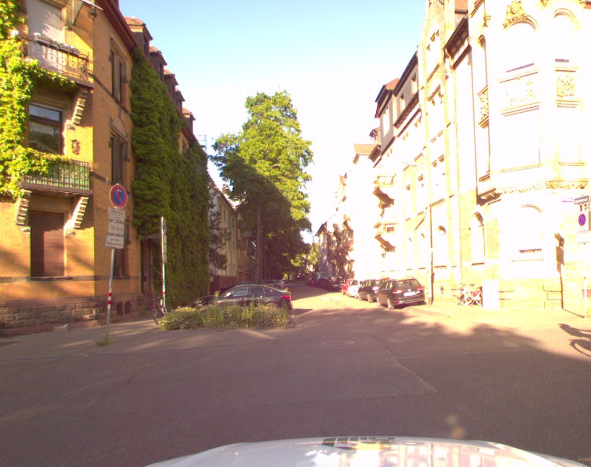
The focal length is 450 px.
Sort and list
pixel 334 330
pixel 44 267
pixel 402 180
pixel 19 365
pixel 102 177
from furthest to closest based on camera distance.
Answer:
pixel 402 180, pixel 102 177, pixel 44 267, pixel 334 330, pixel 19 365

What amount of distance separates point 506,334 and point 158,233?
1588cm

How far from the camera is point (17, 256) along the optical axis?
47.7 feet

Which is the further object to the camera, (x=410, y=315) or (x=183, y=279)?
(x=183, y=279)

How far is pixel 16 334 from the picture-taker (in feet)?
46.4

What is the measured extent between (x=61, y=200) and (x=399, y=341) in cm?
1201

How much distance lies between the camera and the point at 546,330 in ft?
32.2

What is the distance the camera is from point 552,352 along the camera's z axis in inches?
277

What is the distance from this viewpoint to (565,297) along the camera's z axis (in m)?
15.0

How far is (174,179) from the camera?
26.6 meters

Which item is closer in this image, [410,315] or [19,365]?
[19,365]

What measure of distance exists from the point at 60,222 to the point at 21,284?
2246mm

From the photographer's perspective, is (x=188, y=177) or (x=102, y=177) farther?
(x=188, y=177)

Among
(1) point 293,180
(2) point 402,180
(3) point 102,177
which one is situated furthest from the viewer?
(1) point 293,180

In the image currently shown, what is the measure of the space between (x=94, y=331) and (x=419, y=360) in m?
11.0

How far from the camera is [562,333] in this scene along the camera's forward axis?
905 cm

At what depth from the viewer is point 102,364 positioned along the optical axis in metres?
8.86

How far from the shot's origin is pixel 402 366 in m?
6.69

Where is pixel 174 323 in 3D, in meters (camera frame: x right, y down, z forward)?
(-3.73, 2.85, 14.63)

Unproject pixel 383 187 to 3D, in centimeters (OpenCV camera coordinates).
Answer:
(671, -331, 3288)

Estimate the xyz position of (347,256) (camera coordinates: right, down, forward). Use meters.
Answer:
(6.72, 2.84, 54.86)

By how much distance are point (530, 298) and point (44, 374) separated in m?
15.1

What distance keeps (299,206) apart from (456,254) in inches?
721
